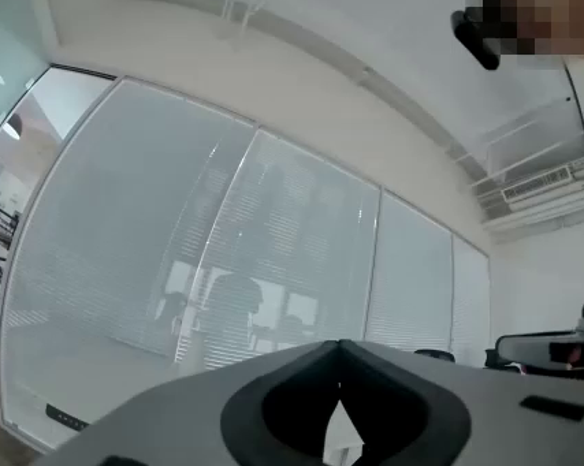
quick check: the spot at pixel (472, 330) or the spot at pixel (401, 299) closer to cam?
Answer:
The spot at pixel (401, 299).
Length of the straight line joining the spot at pixel (401, 299) and the spot at pixel (472, 330) (m)?
Answer:
1.39 m.
Which is nearer to the camera, would you say: the spot at pixel (382, 279) or the spot at pixel (230, 217)?
Answer:
The spot at pixel (230, 217).
